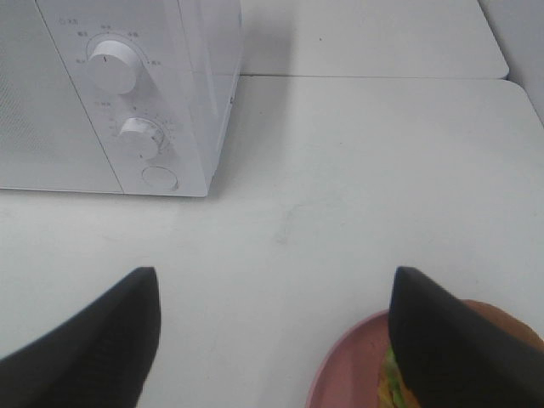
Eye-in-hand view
remaining stroke from the gripper tips to the burger near (393, 380) = 4.7 in.
remaining stroke from the gripper tips to the pink plate near (344, 370) = 6.3 in.
the burger near (393, 380) in-plane fingertip correction = Right by 3.3 in, down by 6.0 in.
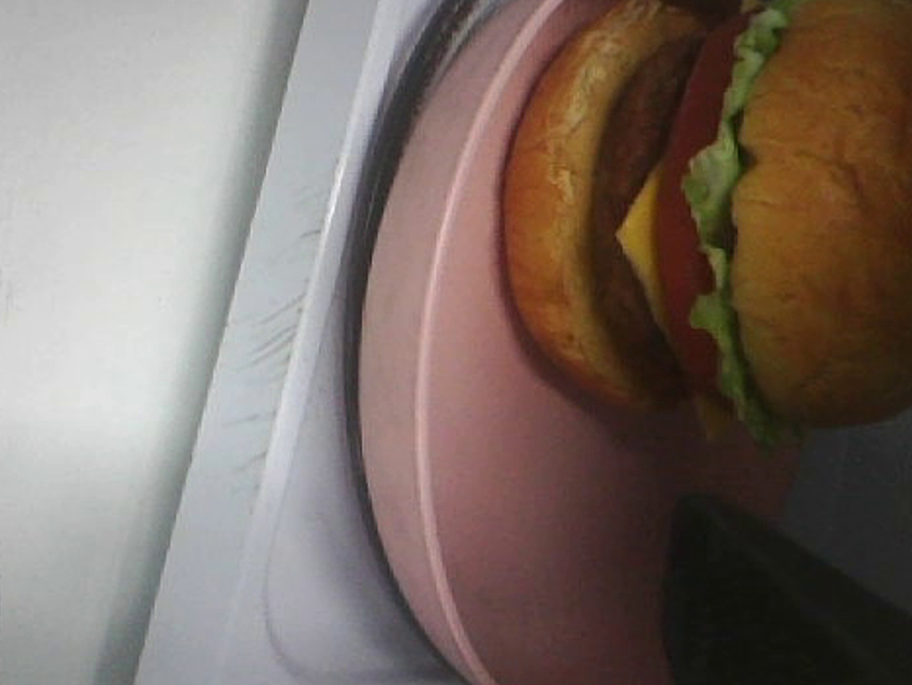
remaining stroke from the gripper tips to the plate near (488, 519) = 4.9 in.
remaining stroke from the gripper tips to the burger near (801, 206) = 3.5 in.
the burger near (801, 206) in-plane fingertip correction = Right by 3.8 in, up by 0.8 in.
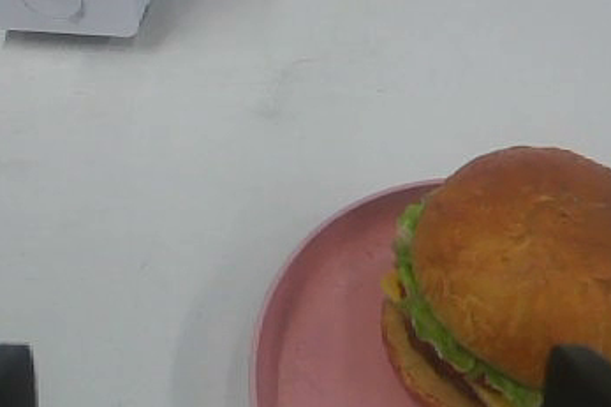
remaining stroke from the gripper tips to the burger = 6.0 in.
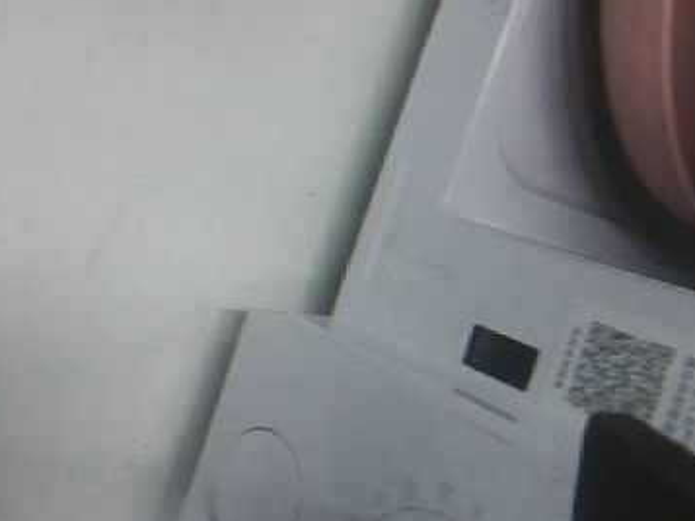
remaining stroke from the gripper tips to the plate near (694, 53) = 8.5 in.
